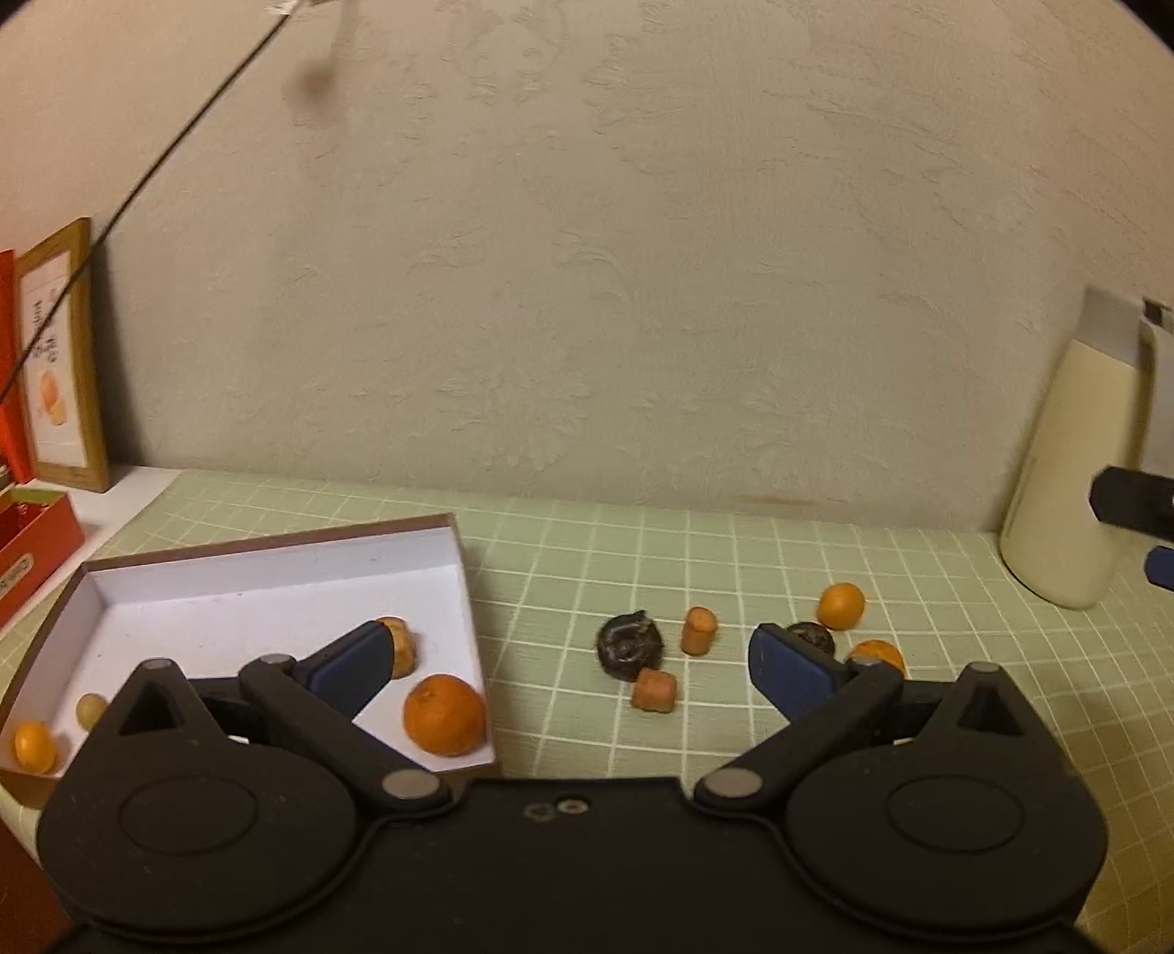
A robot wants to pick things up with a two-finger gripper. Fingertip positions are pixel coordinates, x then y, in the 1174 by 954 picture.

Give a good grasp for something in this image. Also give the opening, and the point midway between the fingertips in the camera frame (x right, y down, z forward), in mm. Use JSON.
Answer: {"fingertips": [[665, 640], [727, 638]], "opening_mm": 40, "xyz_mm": [72, 87, 318]}

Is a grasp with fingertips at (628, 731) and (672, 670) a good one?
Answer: Yes

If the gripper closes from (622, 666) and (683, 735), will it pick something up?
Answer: No

